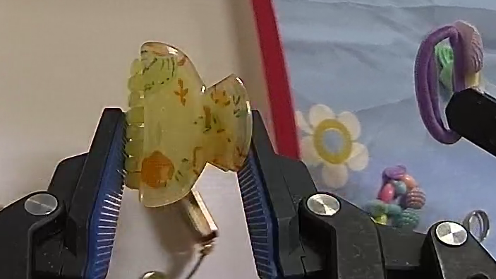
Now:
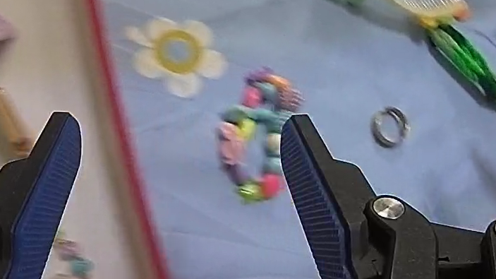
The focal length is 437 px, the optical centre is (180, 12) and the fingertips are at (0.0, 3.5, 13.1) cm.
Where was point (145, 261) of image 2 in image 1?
out of view
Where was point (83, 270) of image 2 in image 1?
out of view
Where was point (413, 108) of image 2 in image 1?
[493, 212]
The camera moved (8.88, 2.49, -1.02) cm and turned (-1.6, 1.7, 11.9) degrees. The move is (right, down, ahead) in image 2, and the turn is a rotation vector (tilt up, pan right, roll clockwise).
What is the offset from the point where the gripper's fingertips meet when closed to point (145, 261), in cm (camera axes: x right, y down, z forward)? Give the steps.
Same point in image 1: out of view, so can't triangulate
Depth by eye ~ 16.7 cm
Right of the camera ~ -1.5 cm
Down from the camera ~ 10.8 cm
From the fingertips = (right, down, depth) - fingertips = (-1.5, 10.8, 16.7) - (0.0, 3.5, 13.1) = (-1.5, 7.3, 3.6) cm
Is that point where the fingertips would close? no
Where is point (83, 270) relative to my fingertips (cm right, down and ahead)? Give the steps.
Same point in image 1: out of view, so can't triangulate
Depth by eye ~ 16.3 cm
Right of the camera ~ -4.2 cm
Down from the camera ~ 11.2 cm
From the fingertips = (right, down, depth) - fingertips = (-4.2, 11.2, 16.3) - (0.0, 3.5, 13.1) = (-4.2, 7.7, 3.2) cm
Is that point where the fingertips would close? no
